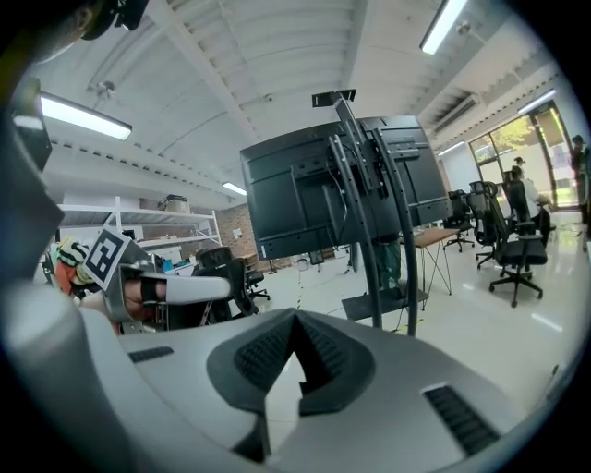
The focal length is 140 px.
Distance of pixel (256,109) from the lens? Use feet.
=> Pixel (256,109) has a depth from the camera of 5.1 ft.
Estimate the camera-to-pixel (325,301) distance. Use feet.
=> The depth of pixel (325,301) is 6.4 ft.
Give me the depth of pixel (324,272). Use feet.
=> Pixel (324,272) appears at a camera distance of 10.5 ft.
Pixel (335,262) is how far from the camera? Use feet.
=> Relative to the camera, pixel (335,262) sits at a depth of 11.8 ft.
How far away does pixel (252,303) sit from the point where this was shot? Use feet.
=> The camera is separated from pixel (252,303) by 4.7 ft.
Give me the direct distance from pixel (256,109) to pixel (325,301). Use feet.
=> Between pixel (256,109) and pixel (325,301), the distance is 9.9 ft.
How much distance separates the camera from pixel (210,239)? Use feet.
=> The camera sees pixel (210,239) at a depth of 9.2 ft.
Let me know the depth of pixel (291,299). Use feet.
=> From where the picture was taken, pixel (291,299) is about 7.5 ft away.
